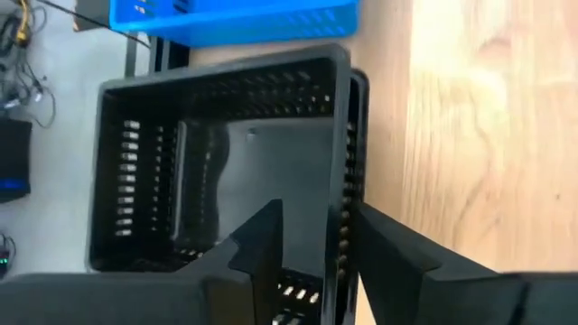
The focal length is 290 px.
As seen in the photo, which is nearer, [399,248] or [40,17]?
[399,248]

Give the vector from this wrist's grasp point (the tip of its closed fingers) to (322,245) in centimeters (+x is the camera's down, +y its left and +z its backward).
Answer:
(2.5, -0.7, -5.2)

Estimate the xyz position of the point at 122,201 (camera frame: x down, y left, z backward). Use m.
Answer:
(0.022, 0.100, -0.172)

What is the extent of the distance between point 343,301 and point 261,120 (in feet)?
0.372

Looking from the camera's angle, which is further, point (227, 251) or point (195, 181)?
point (195, 181)

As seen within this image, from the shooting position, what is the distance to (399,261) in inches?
2.64

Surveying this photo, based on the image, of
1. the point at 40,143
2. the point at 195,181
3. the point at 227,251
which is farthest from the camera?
the point at 40,143

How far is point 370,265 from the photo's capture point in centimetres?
8.6

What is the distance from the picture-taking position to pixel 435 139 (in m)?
0.152

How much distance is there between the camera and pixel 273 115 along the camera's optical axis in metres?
0.173

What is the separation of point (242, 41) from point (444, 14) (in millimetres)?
120

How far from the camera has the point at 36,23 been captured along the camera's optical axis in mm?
1830

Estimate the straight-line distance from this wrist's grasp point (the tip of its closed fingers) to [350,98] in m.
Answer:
0.047

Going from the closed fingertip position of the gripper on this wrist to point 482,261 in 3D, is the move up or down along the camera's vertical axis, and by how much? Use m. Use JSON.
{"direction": "down", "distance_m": 0.028}

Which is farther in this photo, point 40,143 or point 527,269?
point 40,143

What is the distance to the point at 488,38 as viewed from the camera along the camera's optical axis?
0.144 m

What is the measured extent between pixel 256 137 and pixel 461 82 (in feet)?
0.382

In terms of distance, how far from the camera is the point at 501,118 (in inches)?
5.54

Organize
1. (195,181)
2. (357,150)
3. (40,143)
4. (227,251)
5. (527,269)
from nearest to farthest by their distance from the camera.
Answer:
(227,251) < (357,150) < (527,269) < (195,181) < (40,143)

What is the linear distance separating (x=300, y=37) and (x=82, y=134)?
1869 mm

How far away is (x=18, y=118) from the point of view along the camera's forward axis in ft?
6.155

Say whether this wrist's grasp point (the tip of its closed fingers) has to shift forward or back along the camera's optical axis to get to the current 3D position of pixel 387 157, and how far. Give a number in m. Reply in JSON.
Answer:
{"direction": "forward", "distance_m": 0.051}

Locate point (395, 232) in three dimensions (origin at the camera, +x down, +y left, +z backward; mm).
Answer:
(18, -27, -77)

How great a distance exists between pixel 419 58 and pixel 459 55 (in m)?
0.019

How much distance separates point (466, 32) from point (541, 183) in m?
0.082

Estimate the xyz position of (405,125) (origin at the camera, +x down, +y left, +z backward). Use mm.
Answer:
(-22, -62, -157)

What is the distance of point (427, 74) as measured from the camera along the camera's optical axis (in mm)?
154
